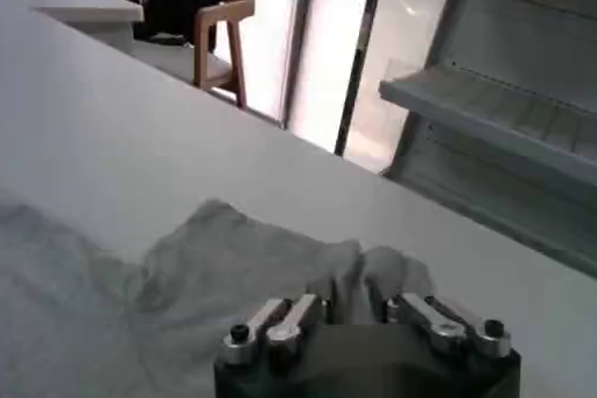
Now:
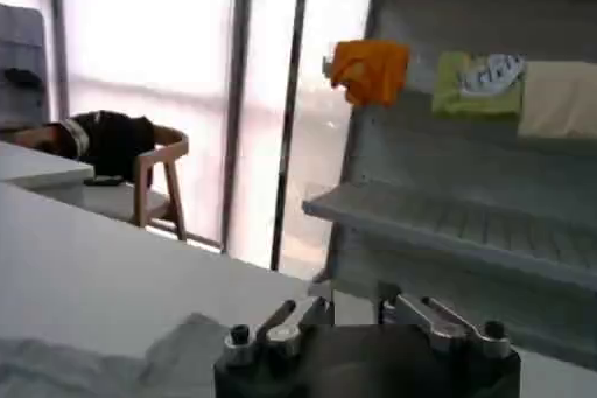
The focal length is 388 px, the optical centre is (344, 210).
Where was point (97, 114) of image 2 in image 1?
out of view
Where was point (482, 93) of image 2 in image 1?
out of view
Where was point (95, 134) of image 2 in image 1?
out of view
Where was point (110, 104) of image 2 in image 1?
out of view
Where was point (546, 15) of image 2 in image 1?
out of view
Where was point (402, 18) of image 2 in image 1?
out of view
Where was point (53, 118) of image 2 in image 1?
out of view
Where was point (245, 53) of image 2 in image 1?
out of view
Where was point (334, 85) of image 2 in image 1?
out of view
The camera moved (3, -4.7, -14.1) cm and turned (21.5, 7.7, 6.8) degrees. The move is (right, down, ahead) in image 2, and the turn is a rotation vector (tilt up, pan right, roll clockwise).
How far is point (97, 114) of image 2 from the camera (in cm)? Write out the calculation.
Same point in image 1: out of view, so can't triangulate
Depth by eye: about 172.5 cm
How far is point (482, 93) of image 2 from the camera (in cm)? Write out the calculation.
Same point in image 1: out of view, so can't triangulate
Depth by eye: about 84.0 cm
